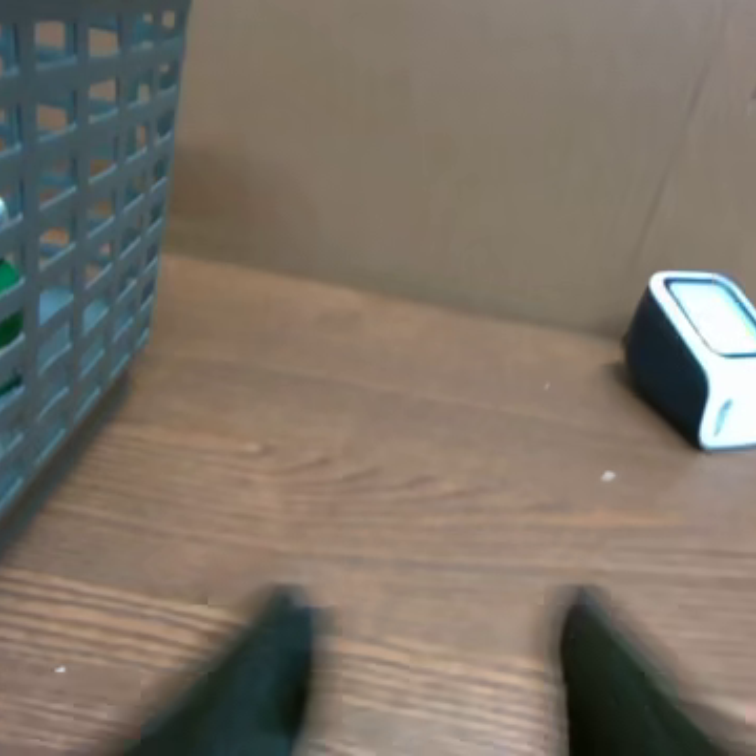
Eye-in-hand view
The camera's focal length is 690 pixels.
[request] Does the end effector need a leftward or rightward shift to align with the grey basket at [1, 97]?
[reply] left
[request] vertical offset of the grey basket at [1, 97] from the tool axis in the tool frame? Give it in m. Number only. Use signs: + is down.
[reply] -0.060
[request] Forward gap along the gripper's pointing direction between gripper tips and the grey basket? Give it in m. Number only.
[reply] 0.137
